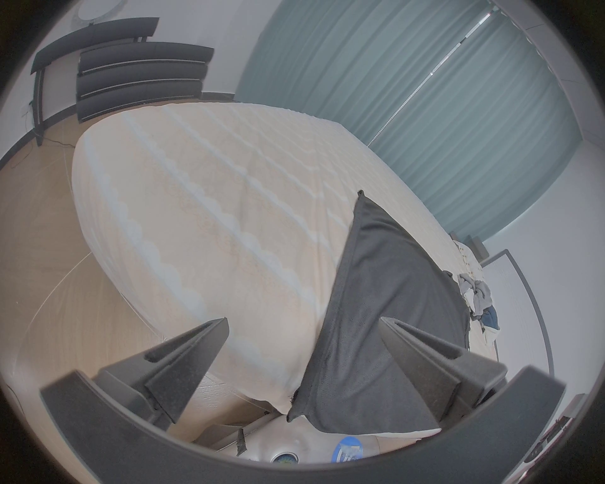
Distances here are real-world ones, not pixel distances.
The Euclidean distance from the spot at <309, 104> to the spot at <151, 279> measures 184 cm.
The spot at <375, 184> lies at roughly 53 cm from the camera.
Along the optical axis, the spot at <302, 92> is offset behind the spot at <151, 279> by 115 cm.
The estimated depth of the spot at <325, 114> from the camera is 130 cm.
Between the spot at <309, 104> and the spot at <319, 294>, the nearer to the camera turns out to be the spot at <319, 294>.
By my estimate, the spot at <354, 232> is 27 cm from the camera.
